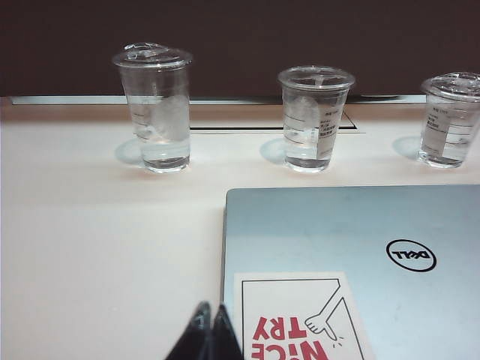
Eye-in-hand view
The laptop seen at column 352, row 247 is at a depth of 31.1 centimetres.
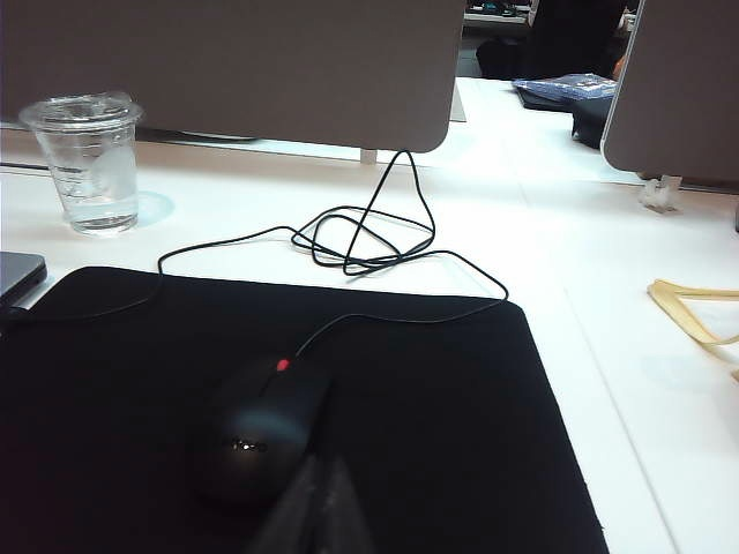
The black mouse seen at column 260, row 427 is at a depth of 26.4 centimetres.
